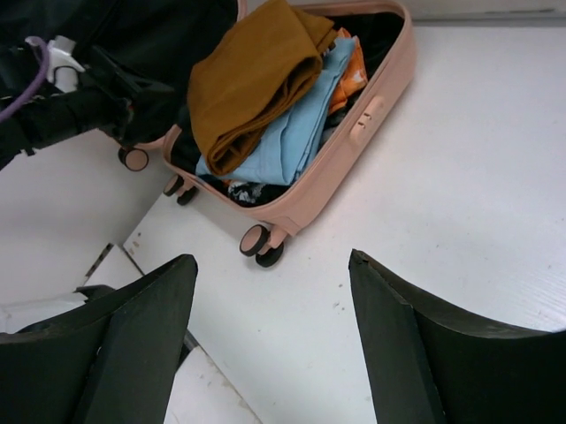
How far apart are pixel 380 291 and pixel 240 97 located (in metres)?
0.472

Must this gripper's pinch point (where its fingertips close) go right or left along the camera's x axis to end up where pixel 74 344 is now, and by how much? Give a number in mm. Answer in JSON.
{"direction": "left", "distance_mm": 34}

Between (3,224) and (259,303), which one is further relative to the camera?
(3,224)

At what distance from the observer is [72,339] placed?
6.4 centimetres

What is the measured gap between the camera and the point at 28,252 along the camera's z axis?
0.735 meters

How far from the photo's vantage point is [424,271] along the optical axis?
0.438 metres

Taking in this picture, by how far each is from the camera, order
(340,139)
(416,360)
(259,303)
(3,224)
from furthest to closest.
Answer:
(3,224) > (259,303) > (340,139) > (416,360)

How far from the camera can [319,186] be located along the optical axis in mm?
498

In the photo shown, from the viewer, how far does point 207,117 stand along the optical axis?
568mm

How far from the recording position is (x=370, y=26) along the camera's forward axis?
0.590 m

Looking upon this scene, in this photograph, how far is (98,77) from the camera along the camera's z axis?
1.592 ft

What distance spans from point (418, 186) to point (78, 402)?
0.494m

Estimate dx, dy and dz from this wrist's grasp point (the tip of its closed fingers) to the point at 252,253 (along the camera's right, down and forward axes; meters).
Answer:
(-0.044, 0.041, 0.388)

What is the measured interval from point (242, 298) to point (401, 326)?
0.504 metres

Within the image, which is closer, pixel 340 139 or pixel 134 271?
pixel 340 139

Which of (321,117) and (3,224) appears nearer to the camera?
(321,117)

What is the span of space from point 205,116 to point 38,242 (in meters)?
0.486

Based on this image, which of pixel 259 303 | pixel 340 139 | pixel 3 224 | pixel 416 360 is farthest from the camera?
pixel 3 224

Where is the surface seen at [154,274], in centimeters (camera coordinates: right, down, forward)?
(-4.4, 2.0, 11.7)

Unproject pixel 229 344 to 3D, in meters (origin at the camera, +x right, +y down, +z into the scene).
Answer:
(-0.085, 0.202, 0.539)

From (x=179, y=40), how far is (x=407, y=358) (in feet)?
2.533

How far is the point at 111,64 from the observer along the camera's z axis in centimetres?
48.5

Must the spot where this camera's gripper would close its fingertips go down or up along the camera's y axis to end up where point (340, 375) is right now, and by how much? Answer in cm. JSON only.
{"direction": "down", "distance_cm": 18.2}

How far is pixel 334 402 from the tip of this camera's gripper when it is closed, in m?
0.351

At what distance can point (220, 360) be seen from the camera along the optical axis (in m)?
0.534

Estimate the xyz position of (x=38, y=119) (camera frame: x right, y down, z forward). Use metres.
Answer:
(-0.296, -0.114, 0.415)

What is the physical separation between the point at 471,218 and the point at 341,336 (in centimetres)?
22.4
